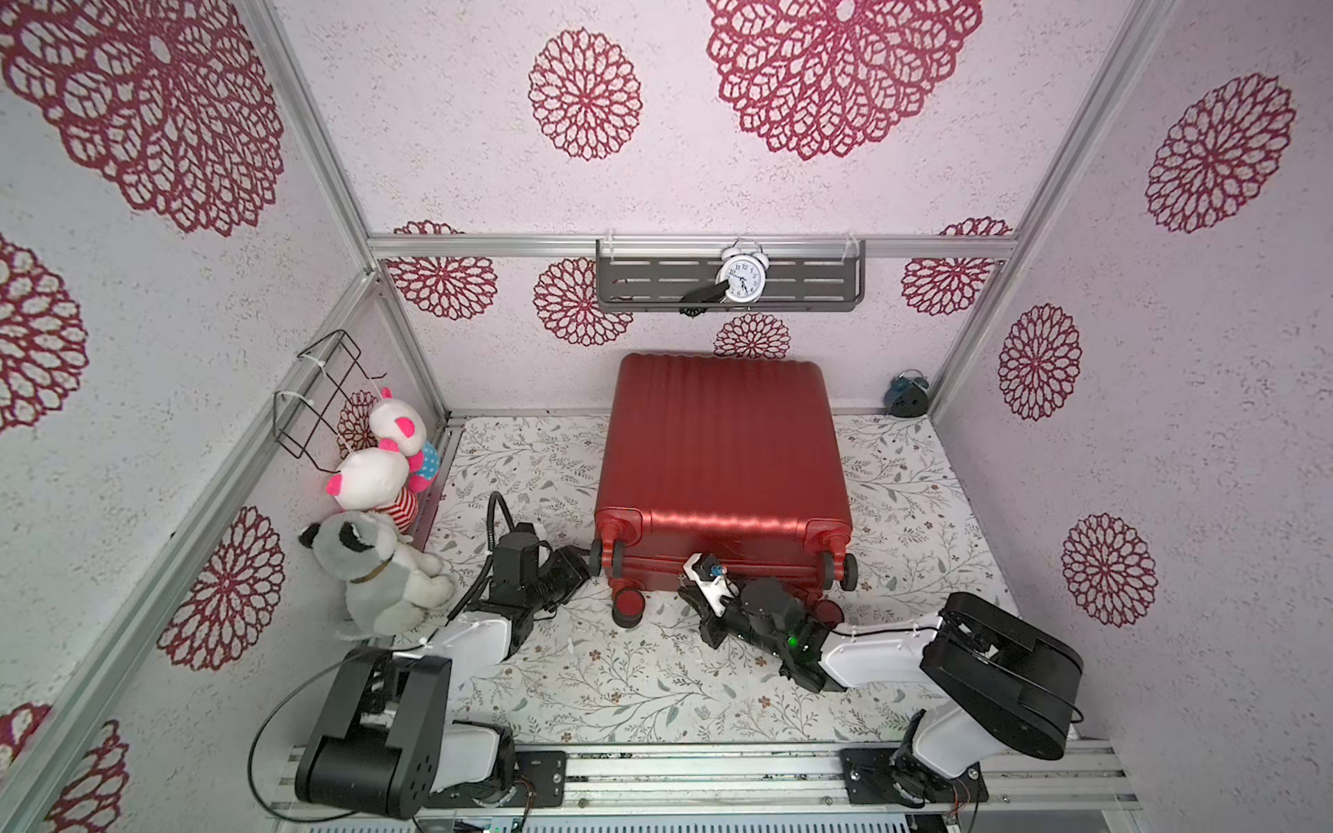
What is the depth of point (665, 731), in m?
0.80
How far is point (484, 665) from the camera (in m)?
0.60
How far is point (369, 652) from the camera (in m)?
0.47
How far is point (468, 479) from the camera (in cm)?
111.6
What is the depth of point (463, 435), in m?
1.20
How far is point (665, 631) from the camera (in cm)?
90.4
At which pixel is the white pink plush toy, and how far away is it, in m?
(399, 427), 0.935 m
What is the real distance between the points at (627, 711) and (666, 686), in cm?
7.2
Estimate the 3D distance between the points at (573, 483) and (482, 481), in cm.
19.5
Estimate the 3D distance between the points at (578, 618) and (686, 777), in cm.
30.6
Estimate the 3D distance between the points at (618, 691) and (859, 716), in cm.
38.3
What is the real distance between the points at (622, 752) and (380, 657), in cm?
45.4
